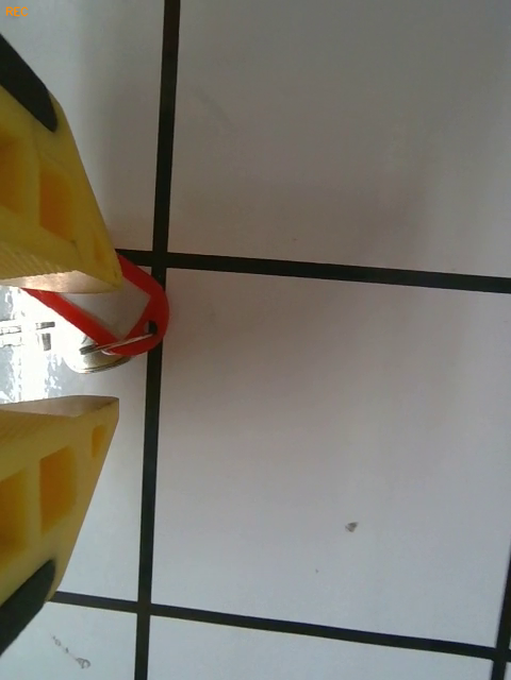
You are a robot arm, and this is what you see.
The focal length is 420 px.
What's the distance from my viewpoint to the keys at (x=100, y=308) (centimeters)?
11.1 cm.
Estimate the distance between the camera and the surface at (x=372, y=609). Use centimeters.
11.6 cm.
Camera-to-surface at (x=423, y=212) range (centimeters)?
10.3 cm.
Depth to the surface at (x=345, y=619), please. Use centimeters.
11.7 cm.
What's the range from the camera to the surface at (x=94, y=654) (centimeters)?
12.4 cm.
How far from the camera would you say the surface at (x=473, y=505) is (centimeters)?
11.0 cm.
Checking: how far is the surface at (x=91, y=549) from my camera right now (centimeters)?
12.0 cm.
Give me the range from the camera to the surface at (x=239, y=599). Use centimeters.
11.8 cm.
